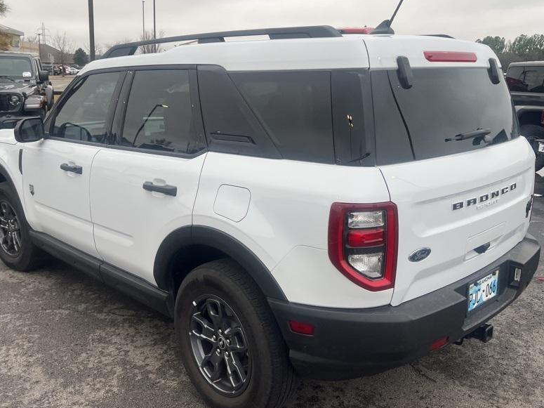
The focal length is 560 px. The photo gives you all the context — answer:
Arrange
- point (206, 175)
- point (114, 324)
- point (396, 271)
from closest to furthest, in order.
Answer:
point (396, 271) → point (206, 175) → point (114, 324)

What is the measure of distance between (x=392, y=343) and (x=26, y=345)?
241 cm

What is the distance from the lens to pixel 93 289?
4.46 meters

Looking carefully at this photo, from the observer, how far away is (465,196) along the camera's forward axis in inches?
99.0

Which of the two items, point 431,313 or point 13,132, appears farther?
point 13,132

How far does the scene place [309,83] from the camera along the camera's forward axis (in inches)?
94.8

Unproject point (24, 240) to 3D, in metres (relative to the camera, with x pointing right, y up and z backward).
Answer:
(-1.98, -0.29, -4.50)

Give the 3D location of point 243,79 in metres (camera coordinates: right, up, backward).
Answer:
(-0.14, 0.59, -2.66)

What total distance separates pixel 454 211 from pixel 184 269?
1452 mm

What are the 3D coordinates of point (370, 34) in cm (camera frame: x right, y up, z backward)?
(47, 80, -265)

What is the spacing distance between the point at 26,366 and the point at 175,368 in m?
0.87

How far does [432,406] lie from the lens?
2949 millimetres

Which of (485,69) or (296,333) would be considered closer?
(296,333)

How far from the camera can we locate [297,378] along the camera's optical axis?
8.59ft

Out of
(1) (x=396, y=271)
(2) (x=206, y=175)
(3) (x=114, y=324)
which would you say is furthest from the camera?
(3) (x=114, y=324)

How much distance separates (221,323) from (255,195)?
722 mm

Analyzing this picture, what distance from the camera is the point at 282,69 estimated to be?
251cm

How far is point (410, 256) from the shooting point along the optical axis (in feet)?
7.49

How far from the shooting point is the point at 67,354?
3.44 meters

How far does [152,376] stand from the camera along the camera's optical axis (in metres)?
3.21

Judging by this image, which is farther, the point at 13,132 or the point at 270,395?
the point at 13,132

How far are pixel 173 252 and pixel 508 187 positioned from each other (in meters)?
1.75

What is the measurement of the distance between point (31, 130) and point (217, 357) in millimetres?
2294
